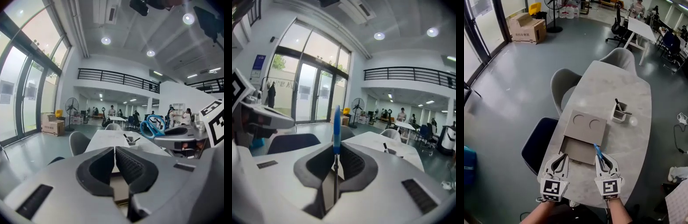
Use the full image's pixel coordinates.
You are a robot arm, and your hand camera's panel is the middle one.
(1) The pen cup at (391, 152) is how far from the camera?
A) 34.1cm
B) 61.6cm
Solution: A
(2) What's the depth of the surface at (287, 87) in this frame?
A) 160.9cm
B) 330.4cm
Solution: A
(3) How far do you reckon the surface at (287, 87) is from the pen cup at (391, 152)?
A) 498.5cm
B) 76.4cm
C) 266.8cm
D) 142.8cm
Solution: C
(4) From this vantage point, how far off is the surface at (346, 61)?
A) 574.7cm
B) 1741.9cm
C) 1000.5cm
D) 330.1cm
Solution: D
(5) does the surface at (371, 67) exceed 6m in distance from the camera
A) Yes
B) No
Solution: B
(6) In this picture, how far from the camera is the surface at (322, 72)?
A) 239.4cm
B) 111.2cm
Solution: A
